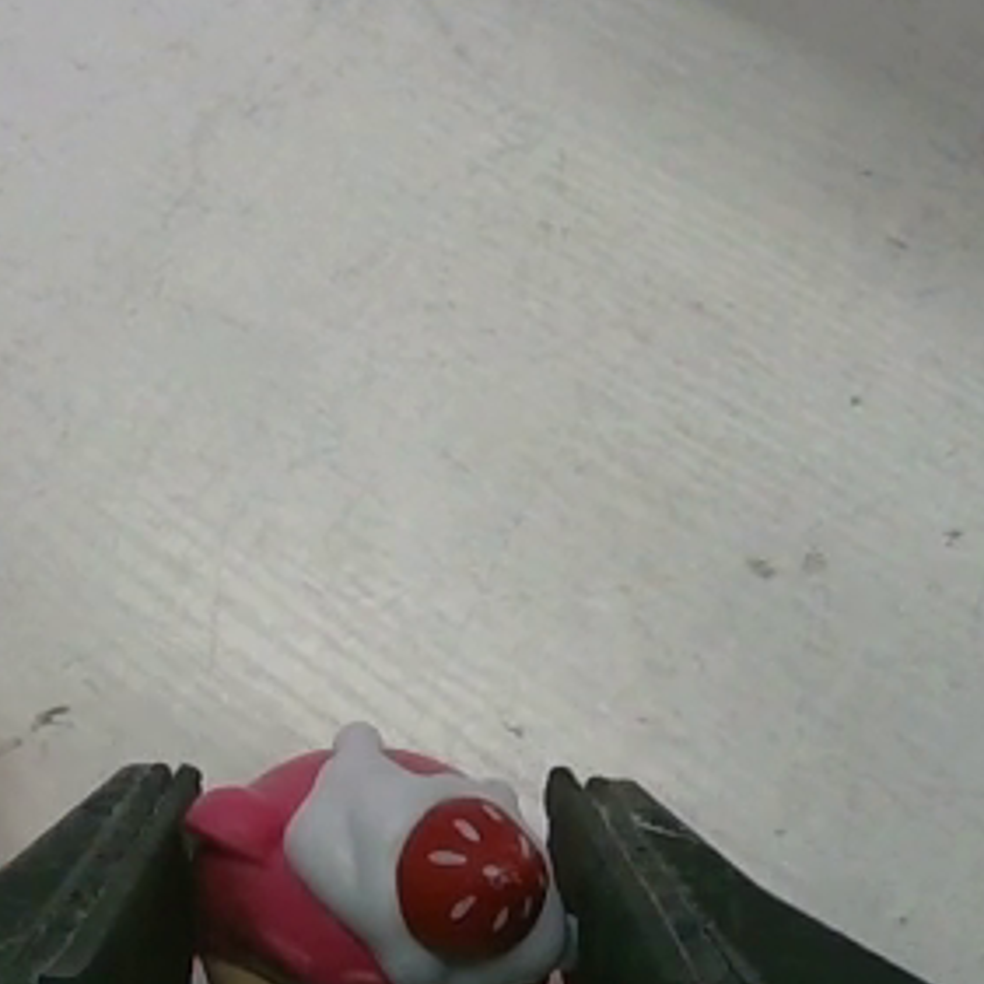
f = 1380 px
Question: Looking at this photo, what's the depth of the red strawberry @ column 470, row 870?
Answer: ~4.5 inches.

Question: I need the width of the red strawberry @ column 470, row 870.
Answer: ~0.5 inches.

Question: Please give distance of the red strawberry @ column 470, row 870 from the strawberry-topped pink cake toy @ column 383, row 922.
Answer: ~0.4 inches.

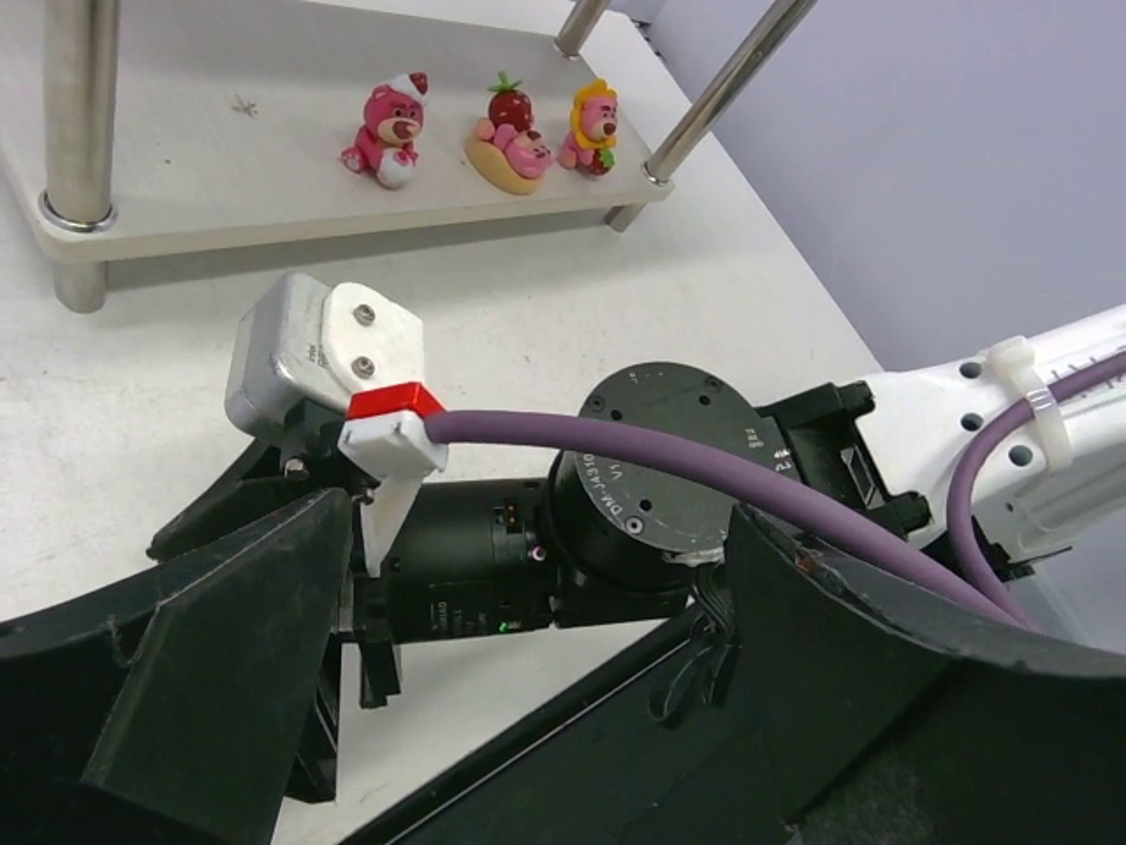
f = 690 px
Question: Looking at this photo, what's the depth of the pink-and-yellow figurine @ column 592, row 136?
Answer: ~21.2 inches.

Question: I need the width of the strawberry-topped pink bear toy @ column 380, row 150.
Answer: ~1.3 inches.

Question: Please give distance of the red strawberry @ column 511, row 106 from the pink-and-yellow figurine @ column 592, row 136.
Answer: ~3.4 inches.

